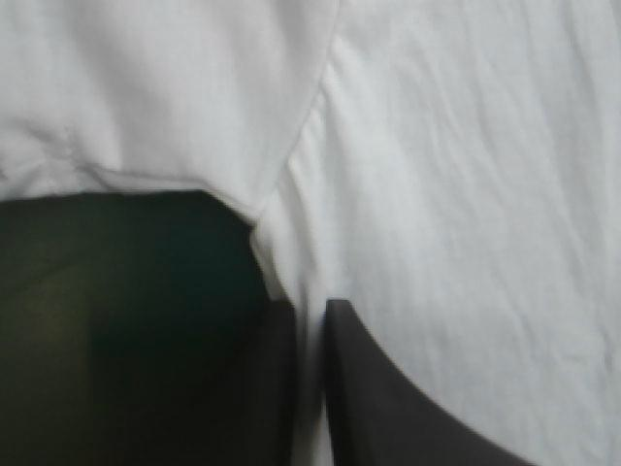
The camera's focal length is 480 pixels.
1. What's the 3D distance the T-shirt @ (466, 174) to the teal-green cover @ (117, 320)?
~3.8 inches.
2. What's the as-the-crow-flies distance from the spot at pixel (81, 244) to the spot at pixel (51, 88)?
~1.5 inches.
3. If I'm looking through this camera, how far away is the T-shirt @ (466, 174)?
~5.0 inches.
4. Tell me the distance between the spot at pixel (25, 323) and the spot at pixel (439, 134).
~4.4 inches.
